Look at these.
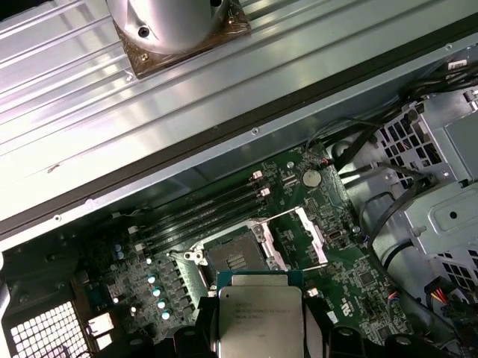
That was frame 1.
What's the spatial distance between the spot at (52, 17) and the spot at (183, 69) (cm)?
19.8 cm
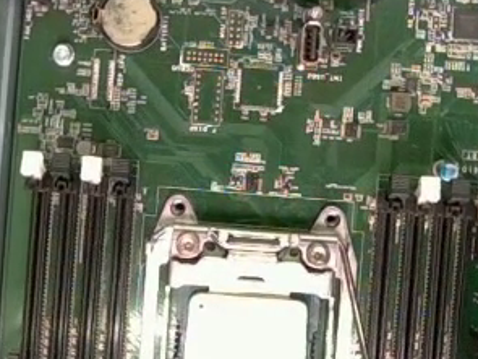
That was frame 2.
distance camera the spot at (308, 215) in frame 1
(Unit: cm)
32.9 cm
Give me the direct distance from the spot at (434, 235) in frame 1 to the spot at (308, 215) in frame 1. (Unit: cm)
12.2 cm
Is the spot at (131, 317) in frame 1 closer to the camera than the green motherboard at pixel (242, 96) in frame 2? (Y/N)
N
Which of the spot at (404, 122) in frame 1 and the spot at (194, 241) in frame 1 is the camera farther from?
The spot at (194, 241) in frame 1
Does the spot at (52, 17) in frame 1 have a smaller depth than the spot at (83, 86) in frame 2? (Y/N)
N
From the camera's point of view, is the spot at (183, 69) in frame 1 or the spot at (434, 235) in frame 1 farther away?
The spot at (183, 69) in frame 1
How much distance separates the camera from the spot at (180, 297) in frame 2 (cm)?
23.3 cm
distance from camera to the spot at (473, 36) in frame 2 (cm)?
23.2 cm
